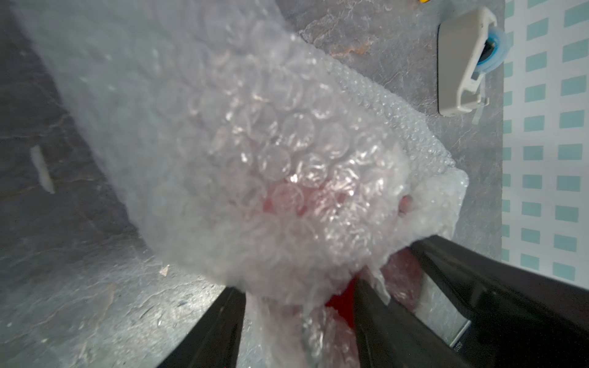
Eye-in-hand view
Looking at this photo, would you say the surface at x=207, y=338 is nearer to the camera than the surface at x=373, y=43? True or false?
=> True
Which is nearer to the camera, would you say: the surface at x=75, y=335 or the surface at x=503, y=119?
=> The surface at x=75, y=335
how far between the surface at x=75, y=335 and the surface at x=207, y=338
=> Roughly 9.8 centimeters
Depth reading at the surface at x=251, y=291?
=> Roughly 8.6 centimeters
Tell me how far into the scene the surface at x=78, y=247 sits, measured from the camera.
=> Roughly 10.3 centimeters
